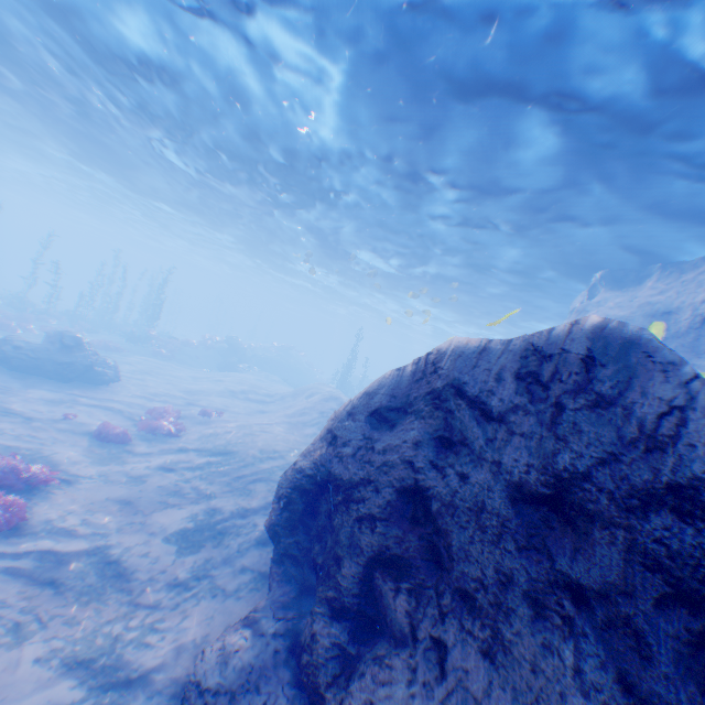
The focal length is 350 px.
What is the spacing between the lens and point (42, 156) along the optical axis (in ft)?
92.7

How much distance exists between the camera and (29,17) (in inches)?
452

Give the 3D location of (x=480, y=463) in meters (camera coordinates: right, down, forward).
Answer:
(1.45, 1.25, 3.98)

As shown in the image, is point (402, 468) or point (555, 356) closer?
point (555, 356)

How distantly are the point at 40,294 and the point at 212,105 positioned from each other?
4913 cm

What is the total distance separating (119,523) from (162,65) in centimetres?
1393

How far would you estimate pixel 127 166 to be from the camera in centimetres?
2338

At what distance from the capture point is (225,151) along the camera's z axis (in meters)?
16.2

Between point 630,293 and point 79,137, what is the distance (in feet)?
97.1

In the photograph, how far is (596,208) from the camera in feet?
37.0

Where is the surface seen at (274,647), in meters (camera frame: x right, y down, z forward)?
(-1.16, 4.39, 5.25)

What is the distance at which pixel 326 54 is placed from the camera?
894 centimetres

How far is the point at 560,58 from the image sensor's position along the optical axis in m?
7.09

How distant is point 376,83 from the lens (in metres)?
9.30

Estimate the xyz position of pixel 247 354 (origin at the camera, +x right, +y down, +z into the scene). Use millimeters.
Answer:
(-11275, 177, 37781)

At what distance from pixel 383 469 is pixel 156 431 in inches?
518

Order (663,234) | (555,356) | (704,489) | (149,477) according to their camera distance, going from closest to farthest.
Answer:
(704,489), (555,356), (149,477), (663,234)

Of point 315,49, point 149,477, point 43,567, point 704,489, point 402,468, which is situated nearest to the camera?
point 704,489

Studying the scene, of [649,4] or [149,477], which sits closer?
[649,4]

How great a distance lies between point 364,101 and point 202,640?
43.0ft

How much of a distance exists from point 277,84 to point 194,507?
40.6ft

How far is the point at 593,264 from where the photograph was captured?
14977 mm

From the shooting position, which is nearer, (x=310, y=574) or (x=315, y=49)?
(x=310, y=574)
